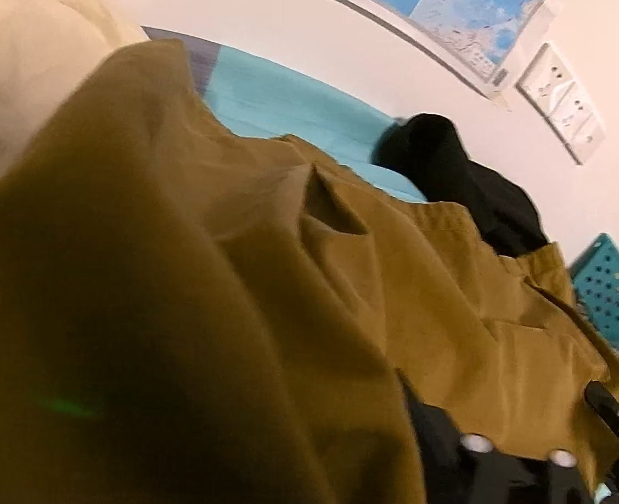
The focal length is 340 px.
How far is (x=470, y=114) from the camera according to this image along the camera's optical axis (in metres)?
0.38

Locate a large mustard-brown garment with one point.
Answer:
(209,325)

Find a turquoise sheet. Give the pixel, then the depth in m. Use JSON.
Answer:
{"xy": [280, 94], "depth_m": 0.308}

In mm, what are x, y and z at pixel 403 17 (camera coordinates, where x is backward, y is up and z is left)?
(-277, 240, -103)

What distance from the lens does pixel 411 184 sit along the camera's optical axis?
0.33 metres

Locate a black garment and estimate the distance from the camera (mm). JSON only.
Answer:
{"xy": [462, 172], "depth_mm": 323}

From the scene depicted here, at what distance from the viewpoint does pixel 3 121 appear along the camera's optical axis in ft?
0.28

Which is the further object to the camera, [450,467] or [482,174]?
[482,174]

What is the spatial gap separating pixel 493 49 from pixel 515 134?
0.14 metres

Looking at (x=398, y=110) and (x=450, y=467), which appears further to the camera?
(x=398, y=110)

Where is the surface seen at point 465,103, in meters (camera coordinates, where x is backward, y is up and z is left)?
(-0.364, 0.186, -0.198)

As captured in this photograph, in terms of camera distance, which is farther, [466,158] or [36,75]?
[466,158]

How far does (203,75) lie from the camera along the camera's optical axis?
0.28m

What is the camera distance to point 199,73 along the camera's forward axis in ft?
0.91

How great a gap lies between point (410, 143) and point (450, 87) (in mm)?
97

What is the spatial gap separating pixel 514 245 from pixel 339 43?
287 mm

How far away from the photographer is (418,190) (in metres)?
0.34

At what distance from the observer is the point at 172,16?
241 millimetres

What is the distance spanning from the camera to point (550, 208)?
529 mm

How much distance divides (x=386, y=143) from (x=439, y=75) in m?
0.11
